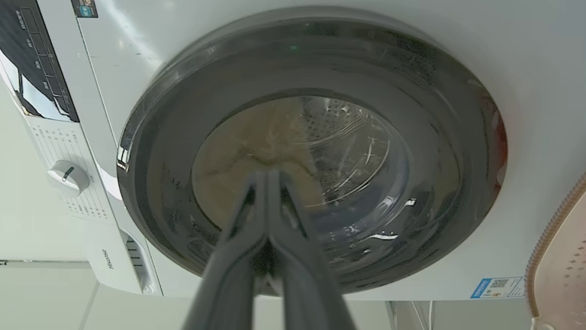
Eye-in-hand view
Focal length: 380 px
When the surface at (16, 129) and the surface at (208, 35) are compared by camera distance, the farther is the surface at (16, 129).
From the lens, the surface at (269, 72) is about 374 millimetres away.
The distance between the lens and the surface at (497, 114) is 414 millimetres.
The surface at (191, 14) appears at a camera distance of 371 millimetres.
